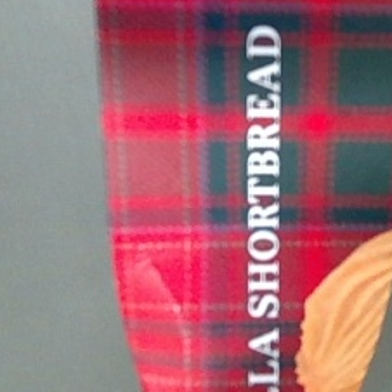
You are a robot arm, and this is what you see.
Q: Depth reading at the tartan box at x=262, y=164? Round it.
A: The camera is 0.09 m from the tartan box at x=262, y=164.
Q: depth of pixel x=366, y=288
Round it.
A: 0.09 m or so.
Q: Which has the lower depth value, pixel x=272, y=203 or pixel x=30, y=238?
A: Looks like pixel x=272, y=203.
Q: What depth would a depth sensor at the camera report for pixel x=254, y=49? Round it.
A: 0.08 m.
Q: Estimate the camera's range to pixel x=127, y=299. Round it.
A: 0.10 m from the camera.
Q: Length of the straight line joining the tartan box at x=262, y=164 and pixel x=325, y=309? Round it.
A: Looks like 0.02 m.
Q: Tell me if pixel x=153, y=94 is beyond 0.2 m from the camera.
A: No
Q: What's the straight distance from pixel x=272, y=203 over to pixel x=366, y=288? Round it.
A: Looks like 0.02 m.
